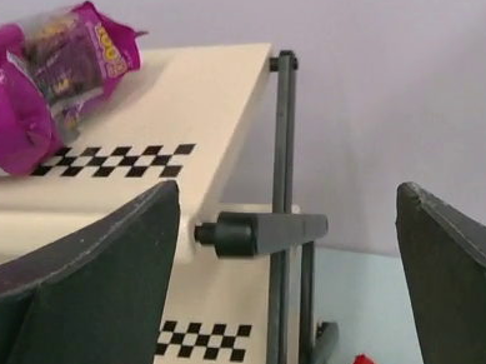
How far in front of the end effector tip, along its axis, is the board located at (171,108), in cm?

Approx. 17.5 cm

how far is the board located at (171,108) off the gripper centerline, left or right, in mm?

Left by 90 mm

